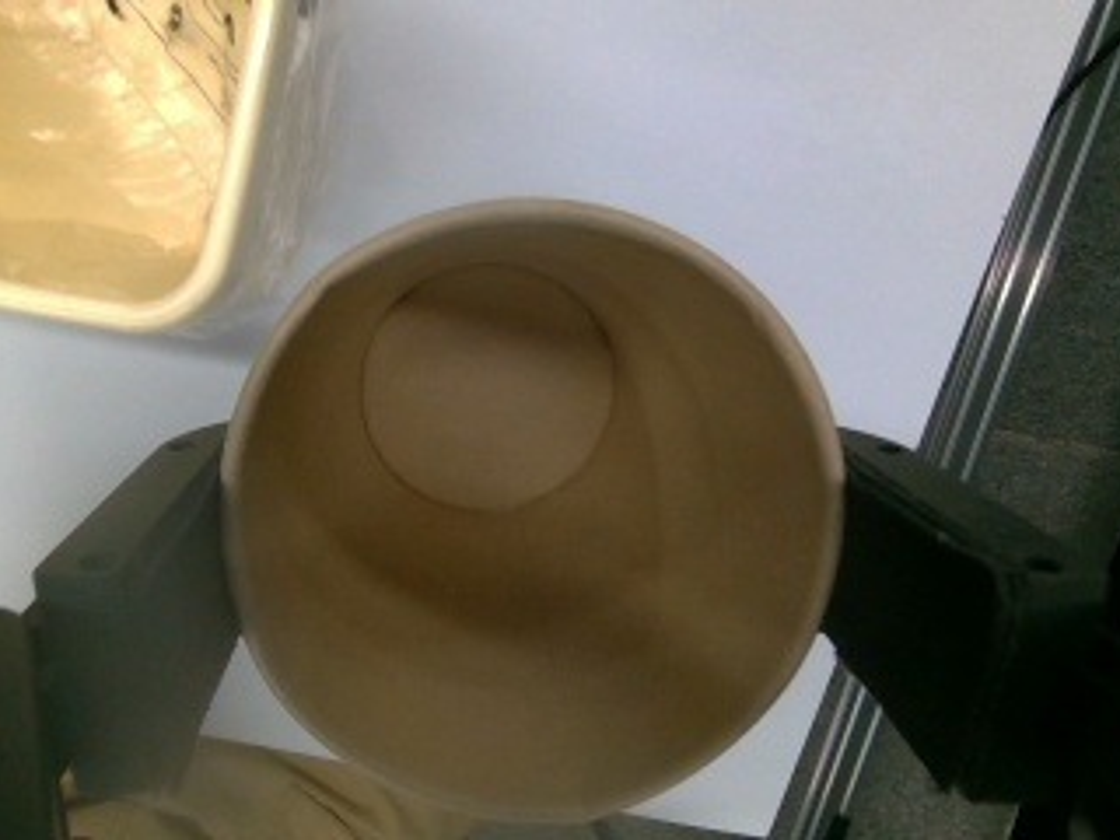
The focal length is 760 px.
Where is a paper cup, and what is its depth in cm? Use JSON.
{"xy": [537, 509], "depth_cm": 17.8}
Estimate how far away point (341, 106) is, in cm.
34.7
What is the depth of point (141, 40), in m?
0.330
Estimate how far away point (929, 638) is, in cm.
7.6
